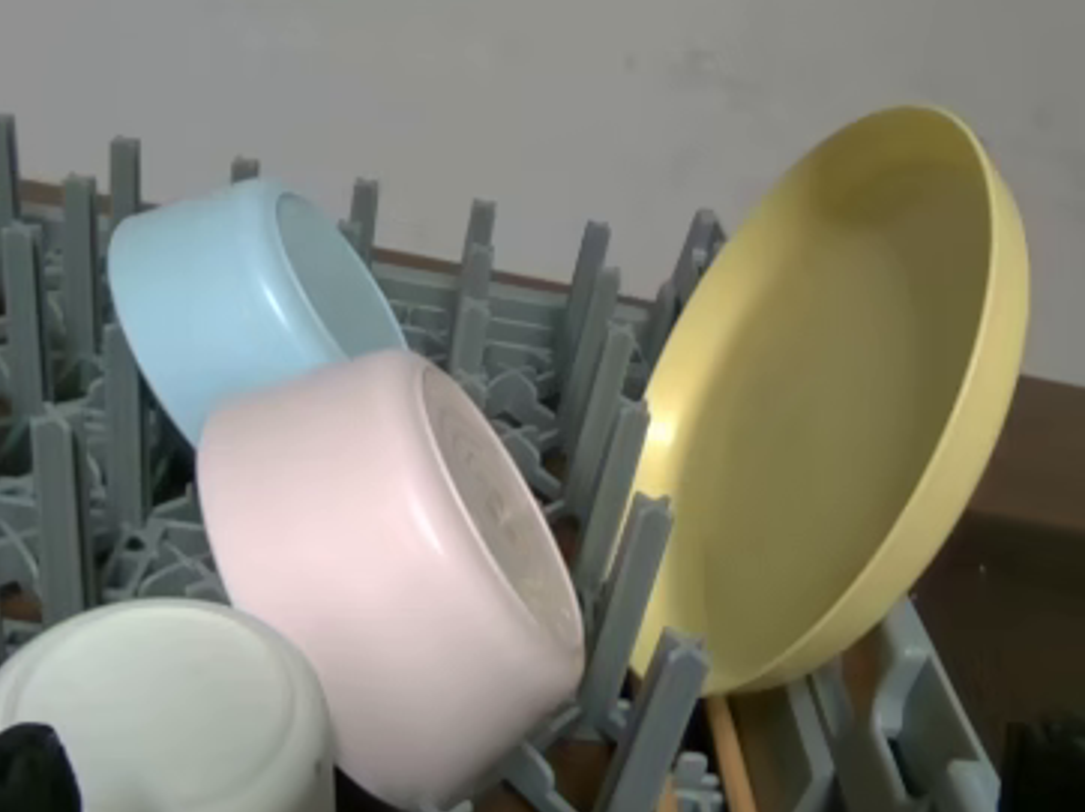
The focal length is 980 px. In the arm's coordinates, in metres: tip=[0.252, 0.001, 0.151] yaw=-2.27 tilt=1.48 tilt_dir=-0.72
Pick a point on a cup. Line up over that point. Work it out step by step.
Cup: at (175, 765)
Going straight down, the gripper lands: below the image
Offset right in the image ≈ -0.043 m
Offset up in the image ≈ 0.038 m
Image right, in the arm's axes = (cos(yaw), sin(yaw)) = (cos(-2.27), sin(-2.27)) = (-0.644, -0.765)
Image up, in the arm's axes = (-sin(yaw), cos(yaw)) = (0.765, -0.644)
Move = offset right × image right + offset up × image up = -0.043 × (-0.644, -0.765) + 0.038 × (0.765, -0.644) = (0.057, 0.008) m
Target = tip + move = (0.252, 0.001) + (0.057, 0.008) = (0.309, 0.009) m
Distance to move = √(0.057² + 0.008²) = 0.058 m
Lined up already (within 0.02 m)? 0.058 ≥ 0.02, so no
